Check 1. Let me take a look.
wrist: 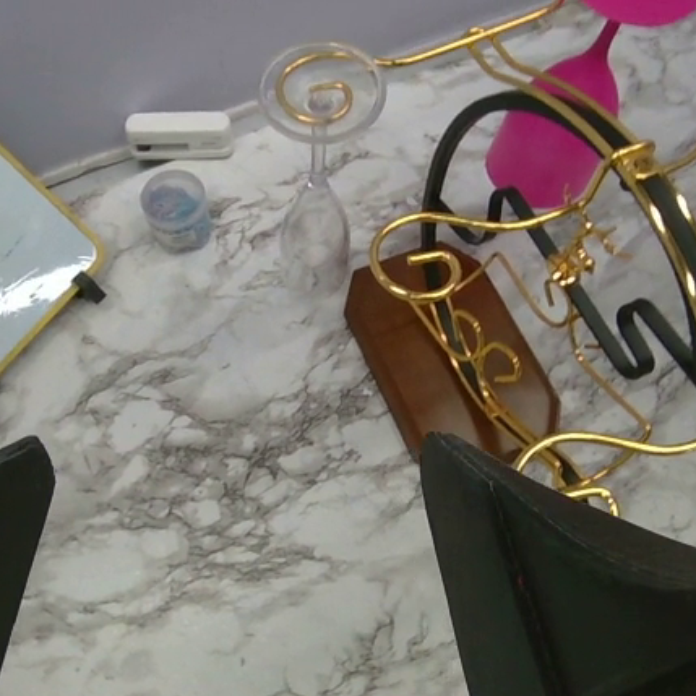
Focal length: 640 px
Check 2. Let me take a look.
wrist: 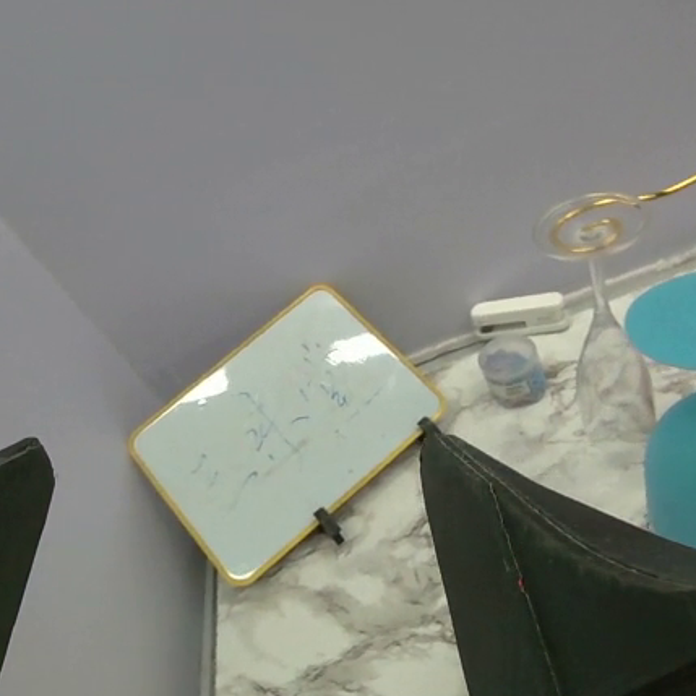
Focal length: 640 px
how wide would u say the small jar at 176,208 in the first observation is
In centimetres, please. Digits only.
5.6
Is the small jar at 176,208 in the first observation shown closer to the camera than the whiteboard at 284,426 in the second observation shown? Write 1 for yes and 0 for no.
1
